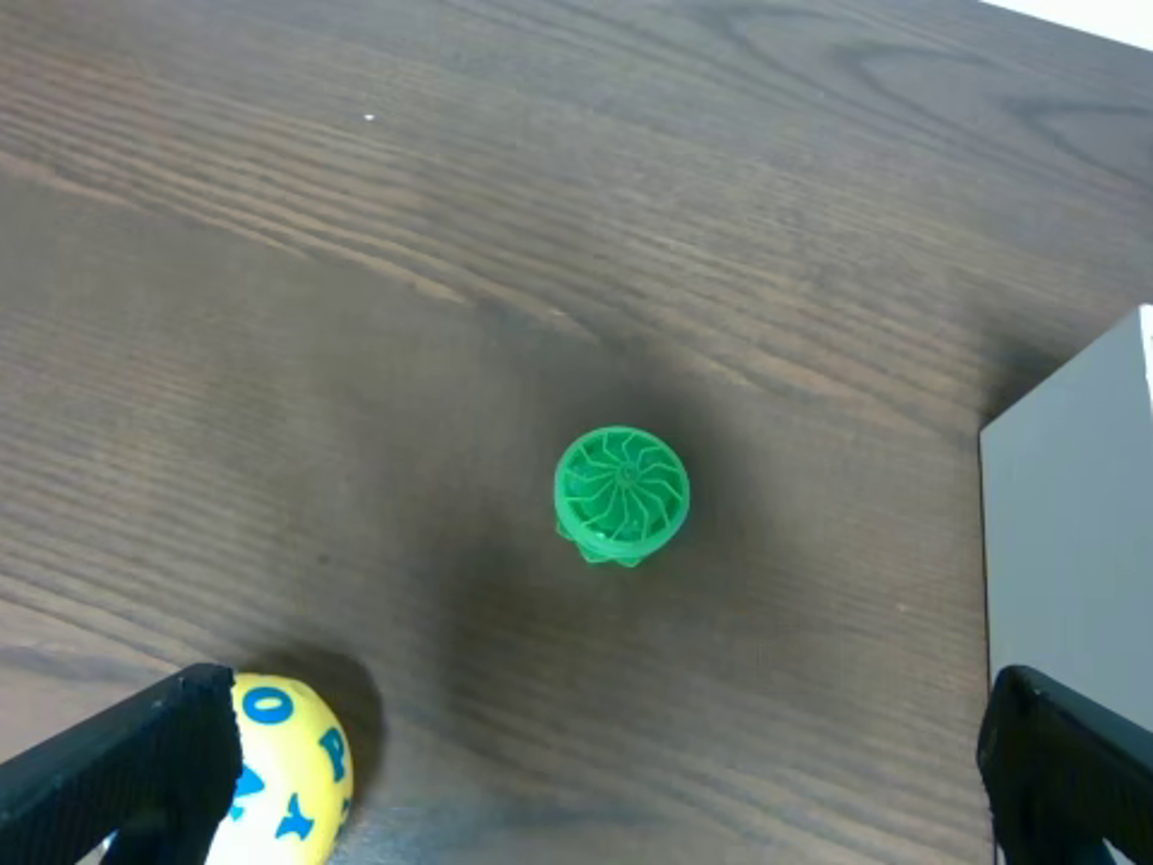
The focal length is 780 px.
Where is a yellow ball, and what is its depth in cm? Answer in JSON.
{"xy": [287, 818], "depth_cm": 20.5}
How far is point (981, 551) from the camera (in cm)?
33.2
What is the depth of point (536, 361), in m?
0.34
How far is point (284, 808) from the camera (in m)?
0.20
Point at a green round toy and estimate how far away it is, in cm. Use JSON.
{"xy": [623, 481], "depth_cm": 29.5}
